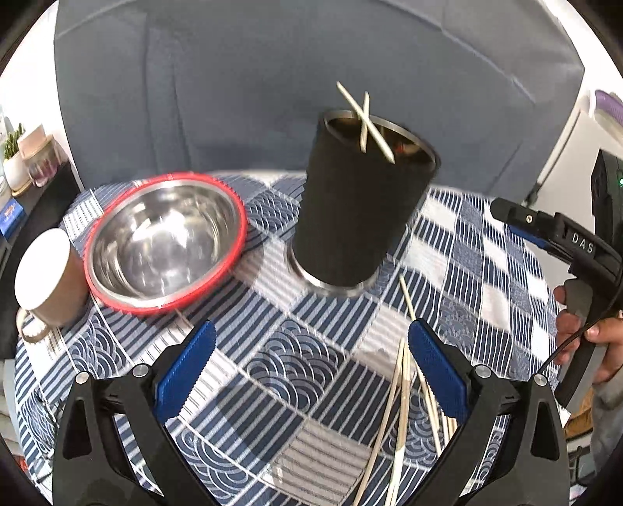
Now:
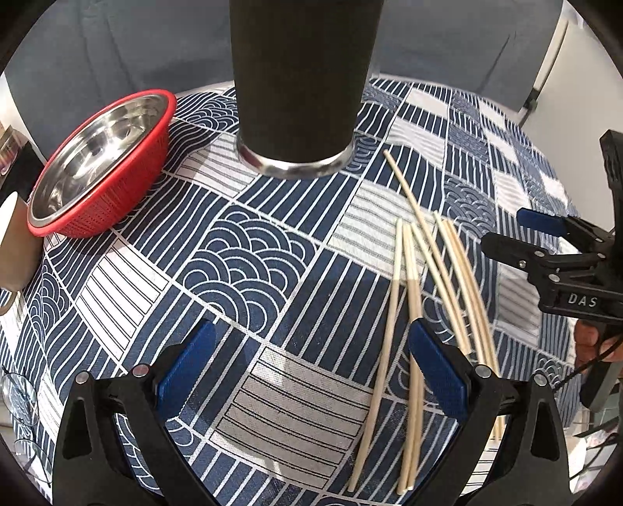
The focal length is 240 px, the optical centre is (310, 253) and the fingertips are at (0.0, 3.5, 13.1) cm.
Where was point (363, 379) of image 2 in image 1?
[367, 442]
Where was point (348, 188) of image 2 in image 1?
[370, 311]
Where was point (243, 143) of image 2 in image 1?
[295, 258]
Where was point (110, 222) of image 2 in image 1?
[176, 306]
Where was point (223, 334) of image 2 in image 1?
[279, 411]
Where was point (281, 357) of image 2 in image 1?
[317, 427]
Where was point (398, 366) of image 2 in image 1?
[390, 436]
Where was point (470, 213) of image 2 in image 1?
[455, 327]
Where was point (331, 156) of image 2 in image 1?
[362, 281]
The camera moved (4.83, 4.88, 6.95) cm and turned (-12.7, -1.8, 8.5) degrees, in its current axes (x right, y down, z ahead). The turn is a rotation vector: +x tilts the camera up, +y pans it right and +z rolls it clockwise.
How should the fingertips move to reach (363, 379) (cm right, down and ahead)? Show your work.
Same point in image 1: (367, 442)
Lens distortion: too large to triangulate
Depth: about 12.5 cm
Right of the camera: about 3.1 cm
Down from the camera: about 7.4 cm
From the fingertips = (right, down, depth) - fingertips = (3.1, 7.4, 12.5) - (0.0, 3.5, 13.1) = (3.1, 3.9, -0.6) cm
Between the fingers? no
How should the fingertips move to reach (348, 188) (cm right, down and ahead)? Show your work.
Same point in image 1: (370, 311)
Lens distortion: too large to triangulate
Depth: about 19.0 cm
Right of the camera: about 3.1 cm
Down from the camera: about -5.4 cm
From the fingertips = (right, down, depth) - fingertips = (3.1, -5.4, 19.0) - (0.0, 3.5, 13.1) = (3.1, -8.9, 5.9) cm
Between the fingers? no
